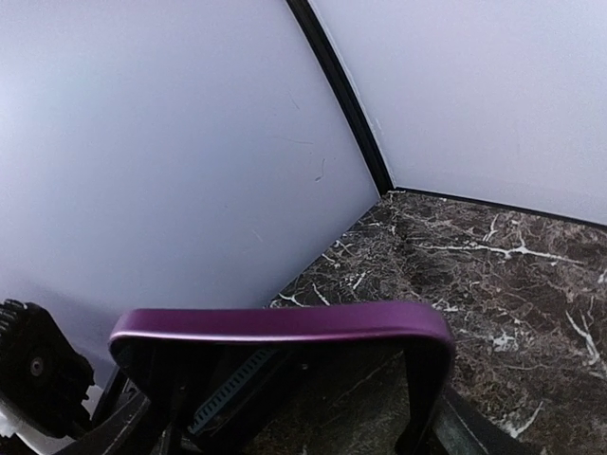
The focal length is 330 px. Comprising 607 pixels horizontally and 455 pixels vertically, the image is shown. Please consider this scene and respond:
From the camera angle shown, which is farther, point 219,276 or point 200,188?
point 219,276

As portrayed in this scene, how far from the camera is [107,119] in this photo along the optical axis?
17.63 inches

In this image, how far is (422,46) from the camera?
0.456m

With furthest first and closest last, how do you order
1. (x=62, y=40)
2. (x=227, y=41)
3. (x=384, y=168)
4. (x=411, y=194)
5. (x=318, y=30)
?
1. (x=384, y=168)
2. (x=411, y=194)
3. (x=318, y=30)
4. (x=227, y=41)
5. (x=62, y=40)

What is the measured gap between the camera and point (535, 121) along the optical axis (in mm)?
377

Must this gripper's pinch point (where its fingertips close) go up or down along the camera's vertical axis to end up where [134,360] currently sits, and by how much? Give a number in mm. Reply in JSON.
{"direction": "up", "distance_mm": 24}

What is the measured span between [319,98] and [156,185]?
37.6 cm

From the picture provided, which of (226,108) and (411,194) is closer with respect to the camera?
(226,108)

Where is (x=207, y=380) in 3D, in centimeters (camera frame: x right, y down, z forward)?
(-1.8, 3.1, 6.1)

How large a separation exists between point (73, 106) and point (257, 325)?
542mm

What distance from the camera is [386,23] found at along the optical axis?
1.555ft

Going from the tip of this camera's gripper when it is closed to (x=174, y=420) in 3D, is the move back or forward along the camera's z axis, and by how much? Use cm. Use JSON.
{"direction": "back", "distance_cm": 2.3}

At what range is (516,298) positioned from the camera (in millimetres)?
356

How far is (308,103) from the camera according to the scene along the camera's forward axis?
0.640 metres

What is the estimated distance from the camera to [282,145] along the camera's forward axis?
2.055 ft

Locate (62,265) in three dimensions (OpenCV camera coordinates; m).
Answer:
(-0.391, 0.063, 0.448)

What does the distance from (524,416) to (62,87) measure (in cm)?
75.8

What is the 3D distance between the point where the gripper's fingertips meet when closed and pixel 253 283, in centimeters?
56.2

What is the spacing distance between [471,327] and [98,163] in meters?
0.601

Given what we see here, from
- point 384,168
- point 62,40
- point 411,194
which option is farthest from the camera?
point 384,168

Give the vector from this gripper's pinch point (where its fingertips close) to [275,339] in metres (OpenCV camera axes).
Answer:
(-0.004, -0.033, -0.040)

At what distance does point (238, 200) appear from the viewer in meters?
0.600

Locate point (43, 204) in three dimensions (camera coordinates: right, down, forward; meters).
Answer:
(-0.407, -0.039, 0.416)

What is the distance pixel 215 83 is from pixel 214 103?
1.48 inches

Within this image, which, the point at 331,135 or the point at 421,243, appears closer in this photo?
the point at 421,243

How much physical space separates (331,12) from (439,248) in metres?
0.492

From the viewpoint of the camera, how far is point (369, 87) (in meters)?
0.615
